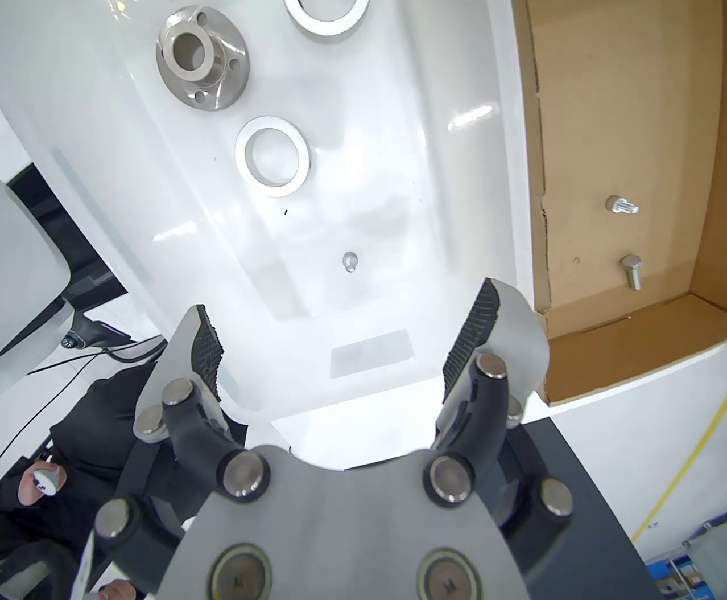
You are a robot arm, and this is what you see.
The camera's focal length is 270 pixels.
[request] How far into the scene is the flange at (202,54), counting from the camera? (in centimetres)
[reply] Roughly 13.9 centimetres
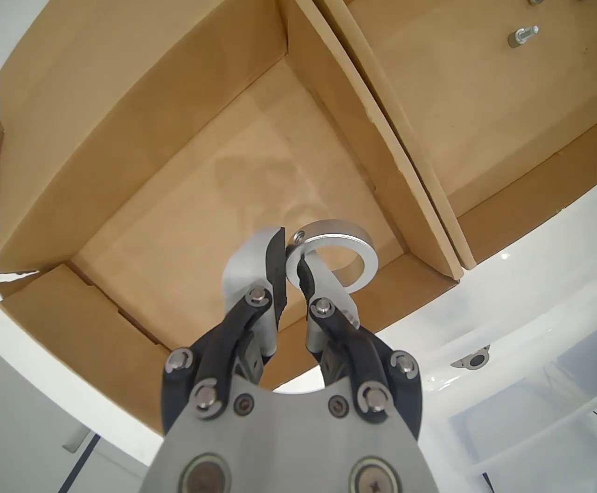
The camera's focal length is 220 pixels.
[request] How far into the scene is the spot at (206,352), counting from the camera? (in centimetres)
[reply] Roughly 6.9 centimetres
